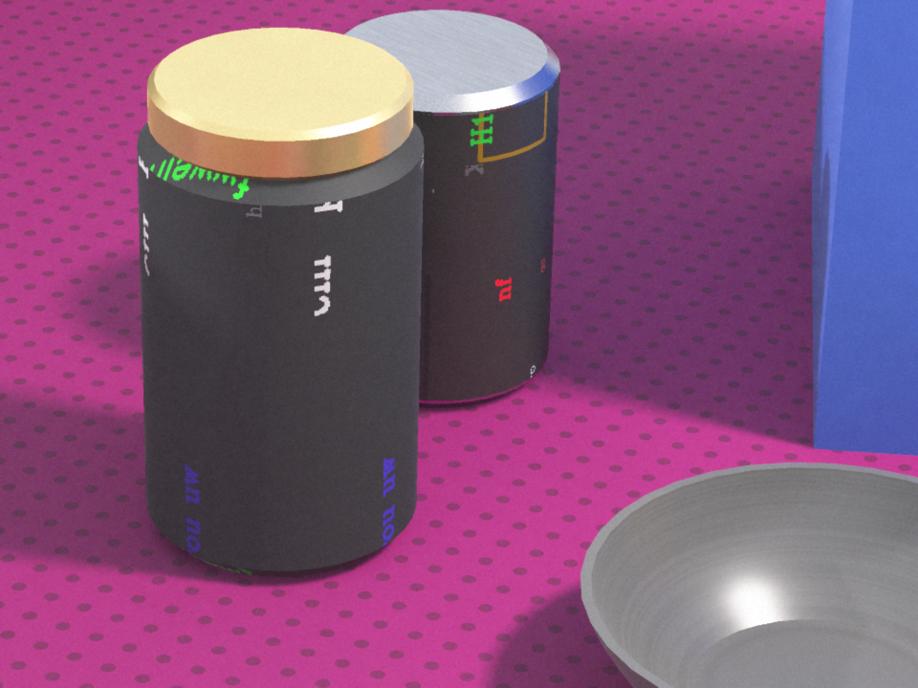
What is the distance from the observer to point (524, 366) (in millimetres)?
1050

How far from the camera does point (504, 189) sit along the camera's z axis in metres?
1.012

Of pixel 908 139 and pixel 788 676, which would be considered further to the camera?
pixel 908 139

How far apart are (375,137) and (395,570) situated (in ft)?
0.456

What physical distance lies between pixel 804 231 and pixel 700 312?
75 mm

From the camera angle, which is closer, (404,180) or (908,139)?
(404,180)

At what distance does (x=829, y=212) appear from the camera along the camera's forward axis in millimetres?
1026

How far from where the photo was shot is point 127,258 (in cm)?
113.3

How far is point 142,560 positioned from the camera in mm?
964

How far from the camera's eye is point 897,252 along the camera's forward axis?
0.995 metres

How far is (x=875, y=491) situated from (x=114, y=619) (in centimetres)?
22.2

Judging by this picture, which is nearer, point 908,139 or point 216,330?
point 216,330

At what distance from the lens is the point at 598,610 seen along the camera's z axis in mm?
882

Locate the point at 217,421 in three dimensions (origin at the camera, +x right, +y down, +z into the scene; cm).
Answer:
(-6.9, 2.2, 92.9)

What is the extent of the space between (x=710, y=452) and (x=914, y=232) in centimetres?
9.7

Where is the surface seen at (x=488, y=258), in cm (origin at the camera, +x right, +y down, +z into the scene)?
(0.9, -2.7, 102.0)

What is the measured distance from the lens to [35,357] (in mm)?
1070

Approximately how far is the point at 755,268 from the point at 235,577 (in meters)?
0.265

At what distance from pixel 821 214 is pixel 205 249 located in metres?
0.263

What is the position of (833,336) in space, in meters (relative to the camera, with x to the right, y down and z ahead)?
(0.116, -0.002, 1.010)

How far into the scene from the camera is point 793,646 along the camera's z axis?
0.925m
